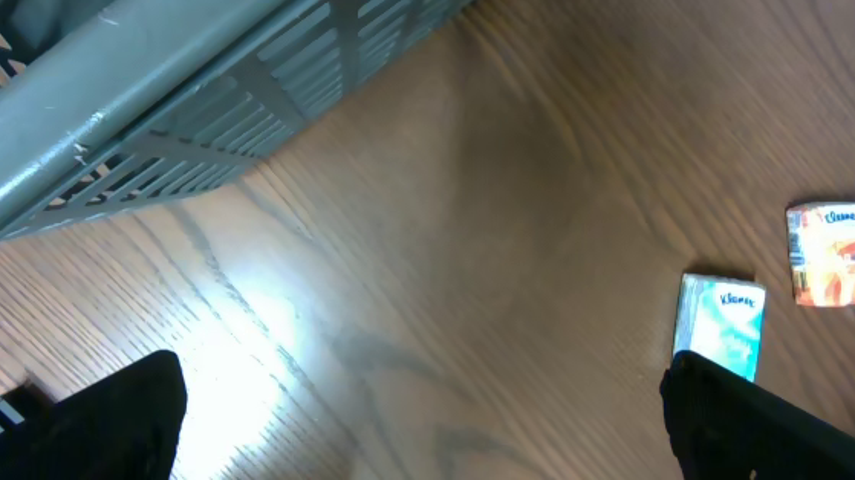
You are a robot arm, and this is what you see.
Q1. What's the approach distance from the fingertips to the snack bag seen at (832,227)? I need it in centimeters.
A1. 24.2 centimeters

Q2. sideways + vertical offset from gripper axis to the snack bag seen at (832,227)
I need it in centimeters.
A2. right: 29.8 centimeters, down: 9.7 centimeters

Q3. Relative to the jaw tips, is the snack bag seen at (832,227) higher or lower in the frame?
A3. higher

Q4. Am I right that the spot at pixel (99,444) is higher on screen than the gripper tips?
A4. no

